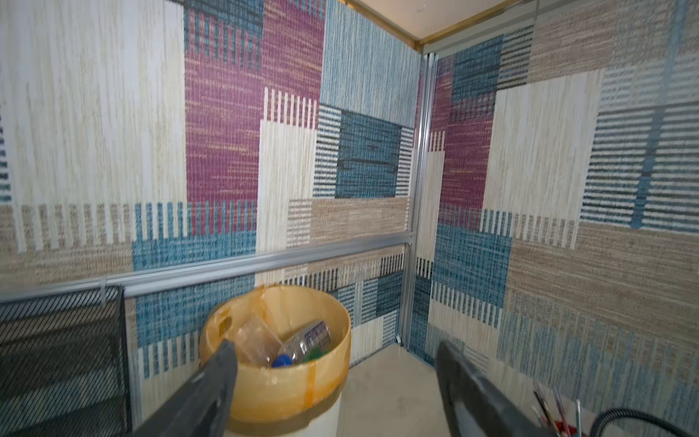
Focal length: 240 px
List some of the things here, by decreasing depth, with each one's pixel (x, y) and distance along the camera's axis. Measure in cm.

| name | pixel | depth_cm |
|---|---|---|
| clear plastic bottle | [255, 343] | 49.8 |
| clear plastic bottle | [314, 339] | 48.3 |
| yellow plastic bowl | [261, 395] | 33.5 |

